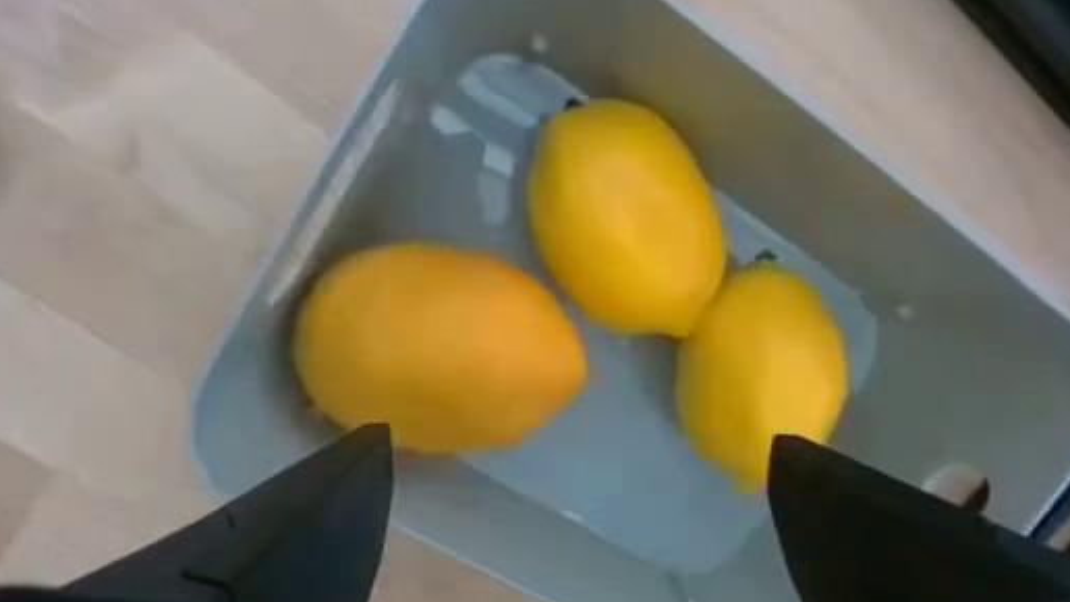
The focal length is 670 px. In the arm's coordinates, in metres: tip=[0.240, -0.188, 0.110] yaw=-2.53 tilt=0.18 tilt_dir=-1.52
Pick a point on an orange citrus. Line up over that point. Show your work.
Orange citrus: pixel (440, 347)
Going straight down, the gripper lands at: (540, 355)
Gap right in the picture ~ -0.026 m
Gap up in the picture ~ 0.003 m
Picture right, in the arm's axes = (cos(yaw), sin(yaw)) = (cos(-2.53), sin(-2.53)) = (-0.819, -0.574)
Picture up, in the arm's axes = (-sin(yaw), cos(yaw)) = (0.574, -0.819)
Move = gap right * picture right + gap up * picture up = -0.026 * (-0.819, -0.574) + 0.003 * (0.574, -0.819) = (0.023, 0.012) m
Goal = tip + move = (0.240, -0.188) + (0.023, 0.012) = (0.263, -0.176) m
Length of the move = sqrt(0.023**2 + 0.012**2) = 0.026 m
Lined up before moving (within 0.02 m)? 0.026 >= 0.02, so no
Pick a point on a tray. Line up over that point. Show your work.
Tray: pixel (981, 358)
Going straight down, the gripper lands at: (540, 355)
Gap right in the picture ~ 0.135 m
Gap up in the picture ~ -0.006 m
Picture right, in the arm's axes = (cos(yaw), sin(yaw)) = (cos(-2.53), sin(-2.53)) = (-0.819, -0.574)
Picture up, in the arm's axes = (-sin(yaw), cos(yaw)) = (0.574, -0.819)
Move = gap right * picture right + gap up * picture up = 0.135 * (-0.819, -0.574) + (-0.006) * (0.574, -0.819) = (-0.114, -0.073) m
Goal = tip + move = (0.240, -0.188) + (-0.114, -0.073) = (0.126, -0.261) m
Length of the move = sqrt((-0.114)**2 + (-0.073)**2) = 0.135 m
Lined up before moving (within 0.02 m)? 0.135 >= 0.02, so no
